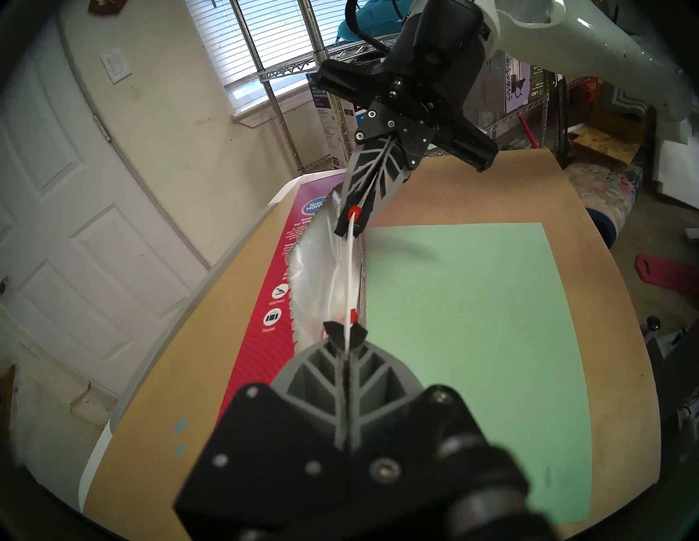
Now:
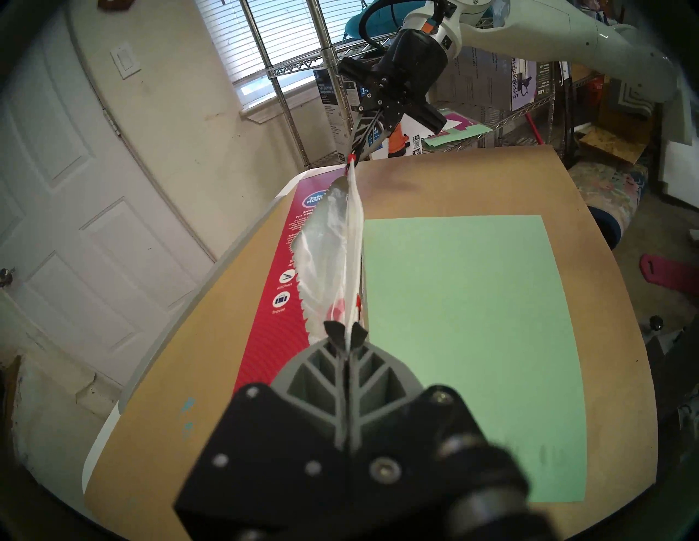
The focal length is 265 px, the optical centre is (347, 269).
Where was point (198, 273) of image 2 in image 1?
[191, 280]
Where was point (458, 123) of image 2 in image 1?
hidden
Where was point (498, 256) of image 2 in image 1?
[499, 266]
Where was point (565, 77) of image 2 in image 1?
[559, 78]
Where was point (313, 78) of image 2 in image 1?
[305, 81]
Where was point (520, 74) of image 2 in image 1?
[514, 76]
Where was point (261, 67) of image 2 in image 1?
[253, 70]
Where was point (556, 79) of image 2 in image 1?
[550, 80]
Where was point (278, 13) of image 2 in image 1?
[270, 16]
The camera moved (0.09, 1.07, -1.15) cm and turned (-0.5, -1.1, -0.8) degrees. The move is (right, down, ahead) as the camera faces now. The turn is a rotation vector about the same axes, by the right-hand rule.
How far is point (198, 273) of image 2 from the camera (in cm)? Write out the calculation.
In image 1: (191, 280)
Lens distortion: small
Without the rotation = (191, 280) rotated by (0.5, 1.1, 0.8) degrees = (198, 275)
Disparity in y = 275 - 273 = 2 px, too small to triangulate
Depth ~ 114.3 cm
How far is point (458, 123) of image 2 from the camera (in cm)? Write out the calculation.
In image 1: hidden, so can't triangulate
Depth ~ 92.0 cm
